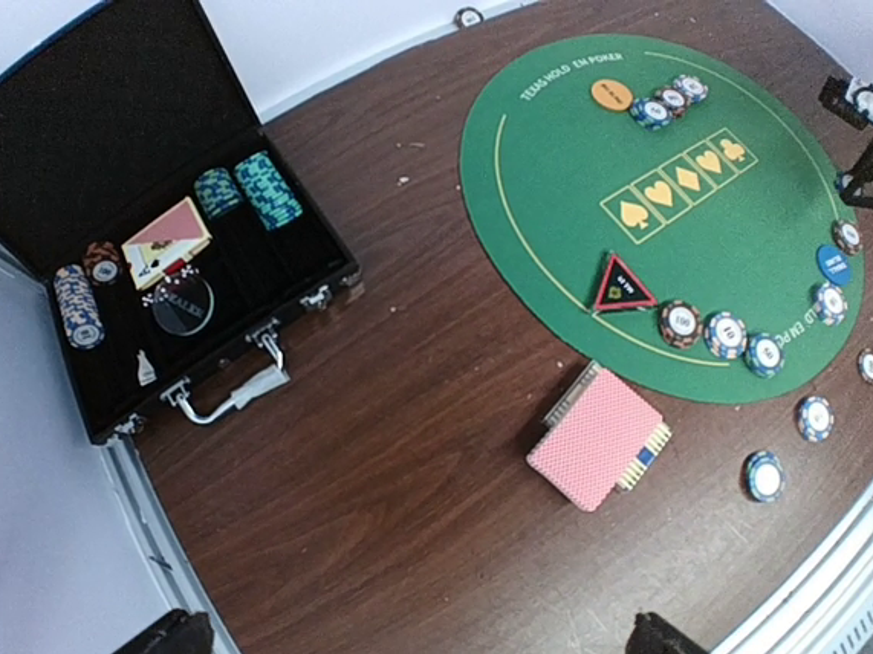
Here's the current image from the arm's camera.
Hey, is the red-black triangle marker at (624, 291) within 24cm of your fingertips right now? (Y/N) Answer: N
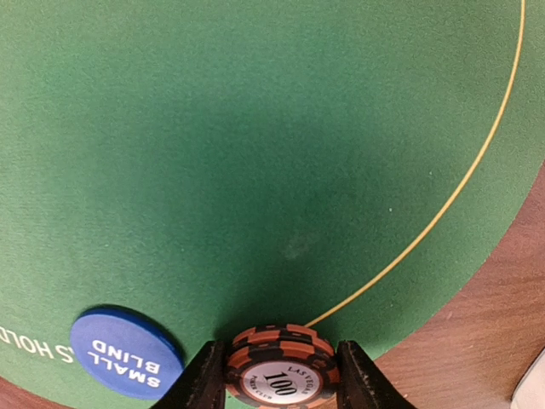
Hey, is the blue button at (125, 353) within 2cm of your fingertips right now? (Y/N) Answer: N
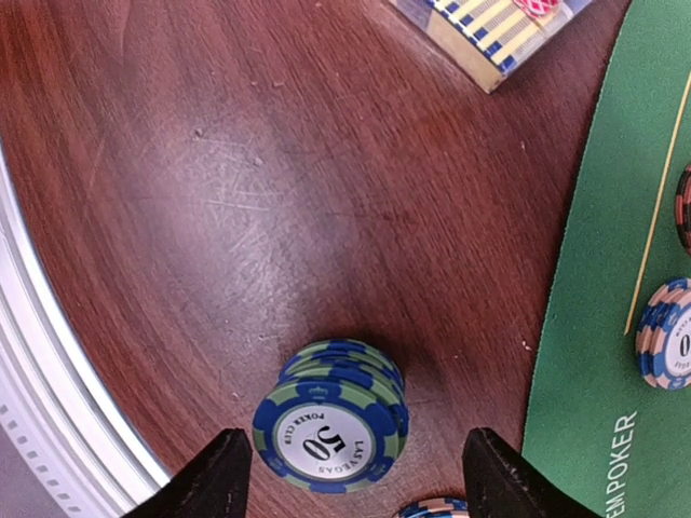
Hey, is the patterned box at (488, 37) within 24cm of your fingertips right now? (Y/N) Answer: Y
